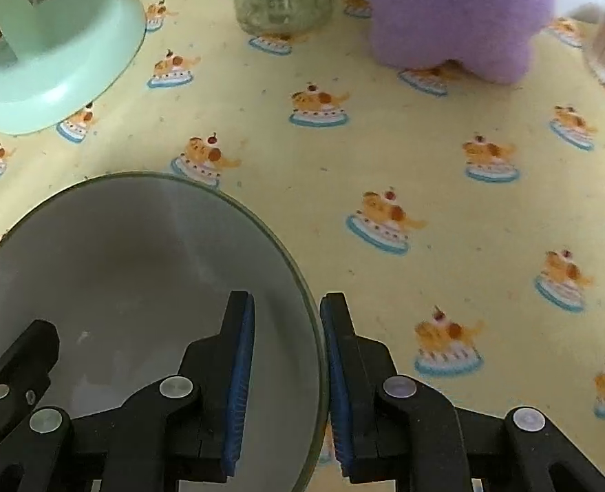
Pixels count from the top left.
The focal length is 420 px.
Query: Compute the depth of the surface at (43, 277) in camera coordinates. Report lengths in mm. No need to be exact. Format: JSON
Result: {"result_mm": 135}
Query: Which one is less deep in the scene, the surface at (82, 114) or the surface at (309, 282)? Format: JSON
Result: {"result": "surface at (309, 282)"}
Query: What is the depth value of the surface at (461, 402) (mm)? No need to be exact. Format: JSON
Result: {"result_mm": 197}
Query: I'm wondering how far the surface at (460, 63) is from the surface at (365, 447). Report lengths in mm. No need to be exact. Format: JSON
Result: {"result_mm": 265}
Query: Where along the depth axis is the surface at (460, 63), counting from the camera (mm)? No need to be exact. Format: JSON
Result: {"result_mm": 257}
